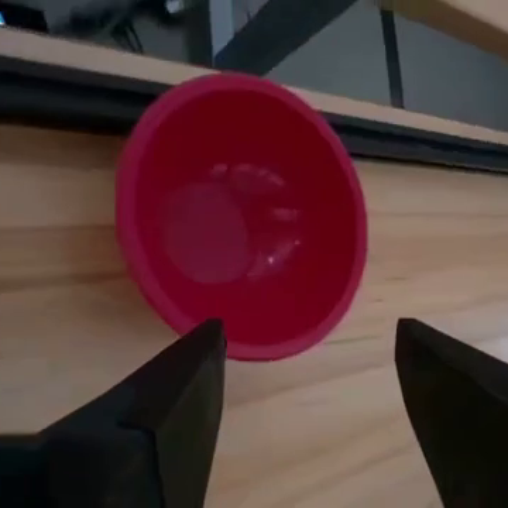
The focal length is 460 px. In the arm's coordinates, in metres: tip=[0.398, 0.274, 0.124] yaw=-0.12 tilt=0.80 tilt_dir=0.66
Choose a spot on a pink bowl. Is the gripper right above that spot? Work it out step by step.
Pink bowl: at (242, 212)
Going straight down, the gripper lands at: (133, 340)
Error right in the picture ≈ 0.052 m
Error up in the picture ≈ 0.068 m
Picture right, in the arm's axes = (cos(yaw), sin(yaw)) = (cos(-0.12), sin(-0.12)) = (0.993, -0.120)
Picture up, in the arm's axes = (-sin(yaw), cos(yaw)) = (0.120, 0.993)
Move = error right · picture right + error up · picture up = 0.052 · (0.993, -0.120) + 0.068 · (0.120, 0.993) = (0.060, 0.061) m
Goal = tip + move = (0.398, 0.274) + (0.060, 0.061) = (0.458, 0.335) m
Distance to move = √(0.060² + 0.061²) = 0.086 m
Lined up (within 0.02 m)? 0.086 ≥ 0.02, so no
